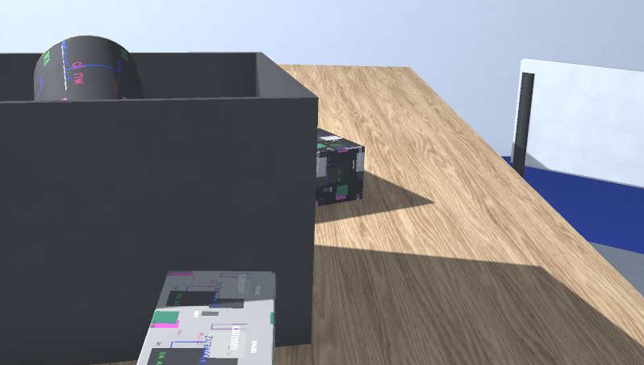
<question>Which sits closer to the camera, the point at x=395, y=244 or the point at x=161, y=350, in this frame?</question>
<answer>The point at x=161, y=350</answer>
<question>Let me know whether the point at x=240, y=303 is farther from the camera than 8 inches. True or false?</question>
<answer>True</answer>
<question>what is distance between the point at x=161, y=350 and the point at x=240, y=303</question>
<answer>2.4 inches</answer>
